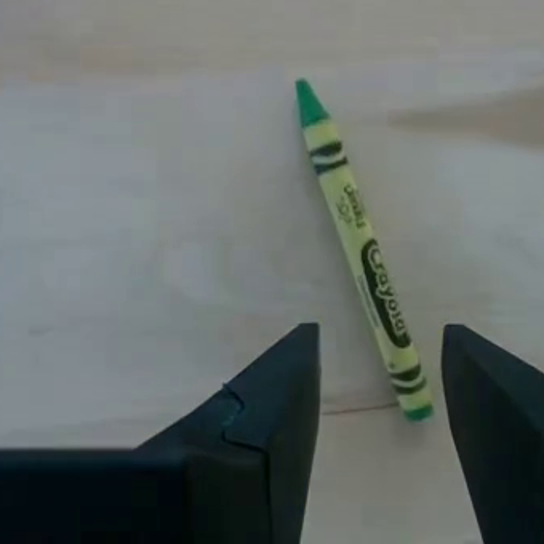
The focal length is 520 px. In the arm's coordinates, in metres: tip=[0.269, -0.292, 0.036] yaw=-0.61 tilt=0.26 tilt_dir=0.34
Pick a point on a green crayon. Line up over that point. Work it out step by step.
Green crayon: pixel (364, 245)
Where the gripper would land: (363, 320)
Offset right in the picture ≈ 0.000 m
Offset up in the picture ≈ 0.019 m
Picture right, in the arm's axes = (cos(yaw), sin(yaw)) = (cos(-0.61), sin(-0.61)) = (0.820, -0.573)
Picture up, in the arm's axes = (-sin(yaw), cos(yaw)) = (0.573, 0.820)
Move = offset right × picture right + offset up × picture up = 0.000 × (0.820, -0.573) + 0.019 × (0.573, 0.820) = (0.011, 0.016) m
Target = tip + move = (0.269, -0.292) + (0.011, 0.016) = (0.280, -0.276) m
Length of the move = √(0.011² + 0.016²) = 0.019 m
Lined up to begin with (within 0.02 m)? 0.019 < 0.02, so yes
